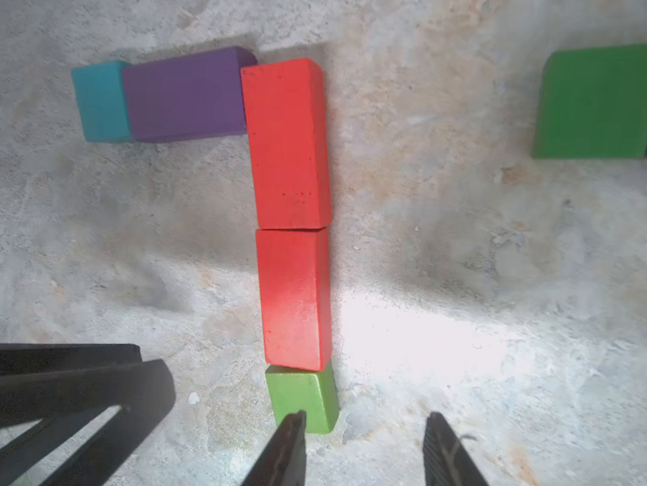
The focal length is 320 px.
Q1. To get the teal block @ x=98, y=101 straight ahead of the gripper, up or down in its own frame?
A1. Move the gripper up.

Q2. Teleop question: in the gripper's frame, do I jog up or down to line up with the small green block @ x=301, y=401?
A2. It's down.

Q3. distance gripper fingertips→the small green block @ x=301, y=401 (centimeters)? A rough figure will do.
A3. It's 7 centimeters.

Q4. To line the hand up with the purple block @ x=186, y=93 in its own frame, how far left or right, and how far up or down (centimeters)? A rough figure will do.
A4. Shift 8 centimeters left and 8 centimeters up.

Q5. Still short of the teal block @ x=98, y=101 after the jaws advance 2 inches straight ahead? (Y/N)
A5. Y

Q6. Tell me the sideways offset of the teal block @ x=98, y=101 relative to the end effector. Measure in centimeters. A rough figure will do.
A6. From here, 12 centimeters left.

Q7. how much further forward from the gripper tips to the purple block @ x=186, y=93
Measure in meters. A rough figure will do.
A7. Close to 0.08 meters.

